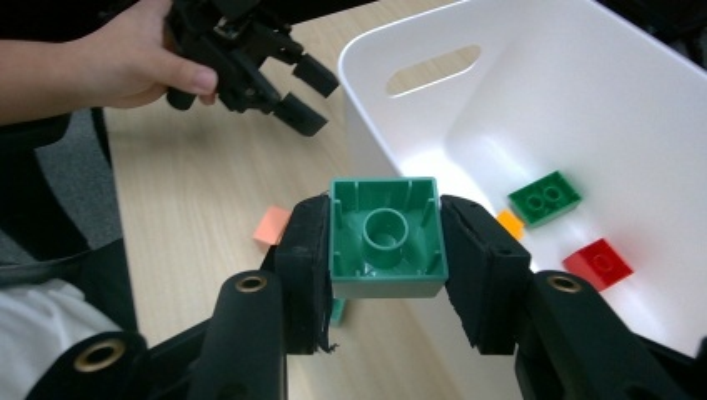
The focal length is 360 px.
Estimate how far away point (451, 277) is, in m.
0.091
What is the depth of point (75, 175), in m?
1.114
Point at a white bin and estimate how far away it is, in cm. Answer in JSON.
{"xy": [434, 85], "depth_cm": 28.5}
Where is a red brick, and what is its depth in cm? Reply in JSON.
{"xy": [597, 260], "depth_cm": 27.2}
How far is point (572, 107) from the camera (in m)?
0.273
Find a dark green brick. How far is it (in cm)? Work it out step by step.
Location: (544, 199)
Edge pixels: (535, 181), (554, 217)
Apparent size = √((554 - 535)² + (217 - 181)²) = 41 px
Physical size ≈ 3.3 cm
Depth = focal length · physical size / apparent size = 360 · 3.3 / 41 = 29.0 cm
